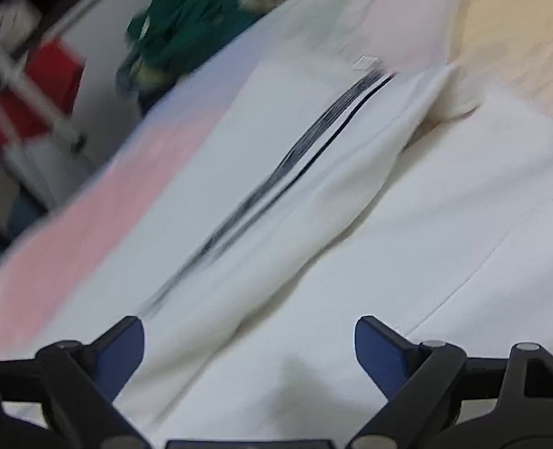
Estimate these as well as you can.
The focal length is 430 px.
The point at [303, 383] sits 25.2 centimeters from the camera.
By my estimate, the point at [110, 45] is 154.6 centimeters from the camera.
distance from the point at [461, 242] to the point at [379, 278] is roughly 5.8 centimeters
The point at [461, 242] is at a depth of 25.3 centimeters.
The camera is separated from the point at [121, 159] by 59.5 centimeters.
The estimated depth of the point at [199, 225] from the camera is 41.9 centimeters.
